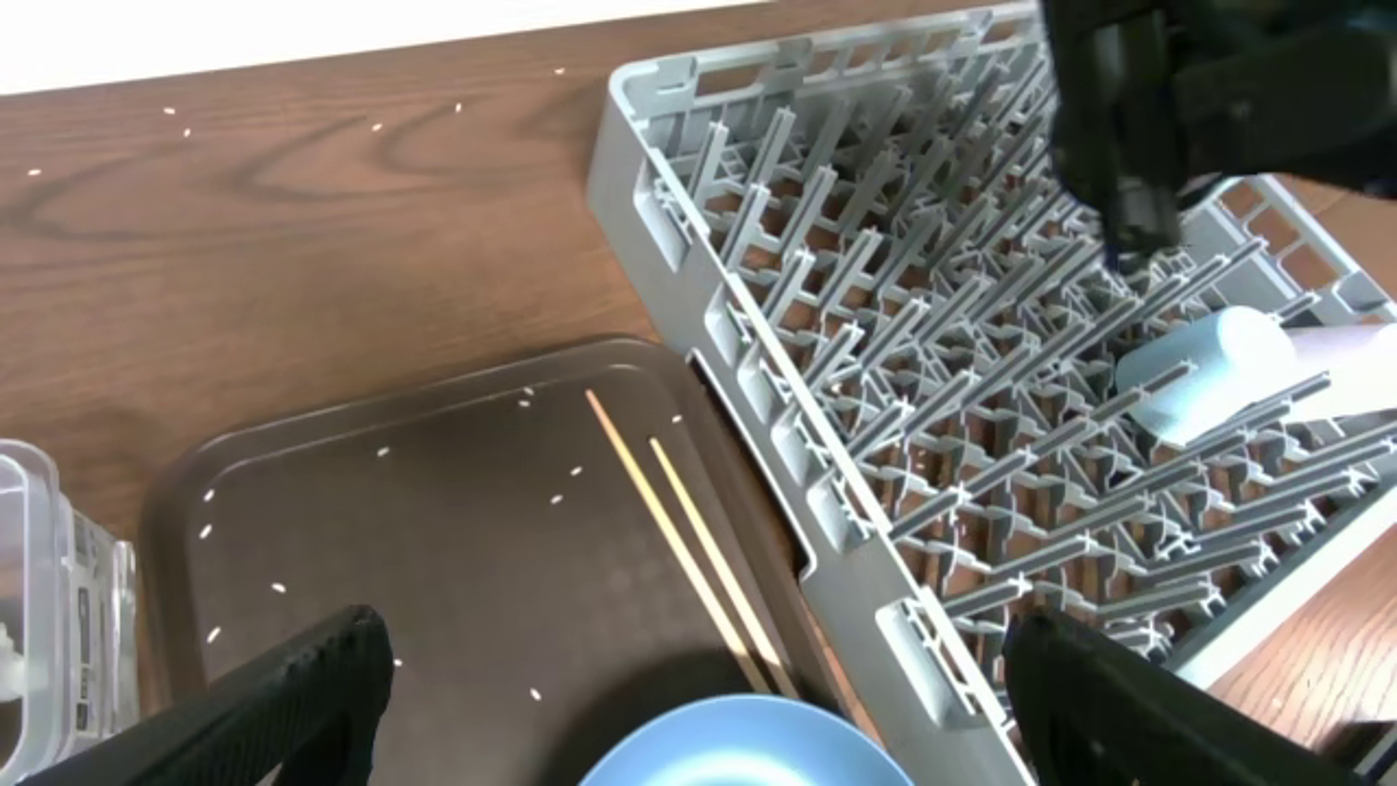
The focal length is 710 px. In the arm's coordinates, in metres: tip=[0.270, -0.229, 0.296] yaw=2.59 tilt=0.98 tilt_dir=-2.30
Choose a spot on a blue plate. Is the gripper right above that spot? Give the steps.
Blue plate: pixel (734, 741)
Where the gripper would land: (545, 745)
Error right in the image ≈ 0.088 m
Error up in the image ≈ 0.002 m
Image right, in the arm's axes = (cos(yaw), sin(yaw)) = (cos(2.59), sin(2.59)) = (-0.852, 0.524)
Image up, in the arm's axes = (-sin(yaw), cos(yaw)) = (-0.524, -0.852)
Move = error right × image right + error up × image up = 0.088 × (-0.852, 0.524) + 0.002 × (-0.524, -0.852) = (-0.076, 0.044) m
Goal = tip + move = (0.270, -0.229) + (-0.076, 0.044) = (0.194, -0.185) m
Distance to move = √((-0.076)² + 0.044²) = 0.088 m
Lined up (within 0.02 m)? 0.088 ≥ 0.02, so no
